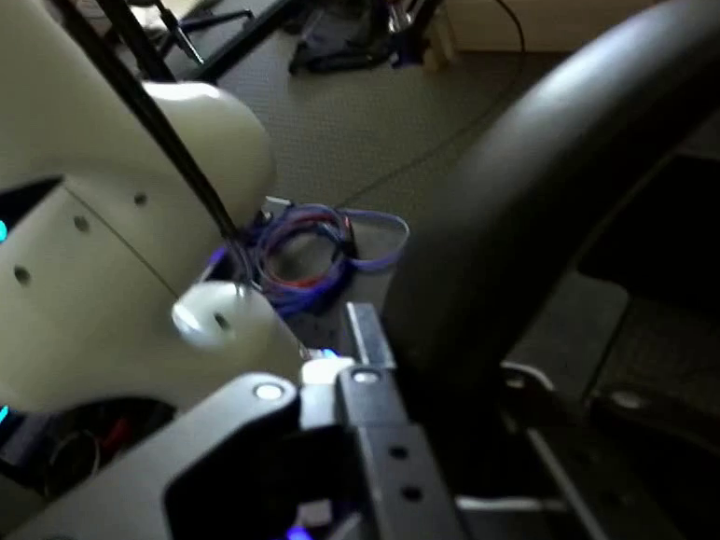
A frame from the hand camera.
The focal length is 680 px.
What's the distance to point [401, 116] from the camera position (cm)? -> Around 235.7 centimeters.
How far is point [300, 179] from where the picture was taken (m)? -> Approximately 2.355 meters.
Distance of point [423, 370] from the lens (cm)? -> Looks like 12.9 centimeters.
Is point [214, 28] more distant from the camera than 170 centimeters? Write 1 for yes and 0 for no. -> 1
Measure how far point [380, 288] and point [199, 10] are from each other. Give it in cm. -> That's roughly 318.1 centimeters.
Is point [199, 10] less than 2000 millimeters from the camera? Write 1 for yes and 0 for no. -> 0
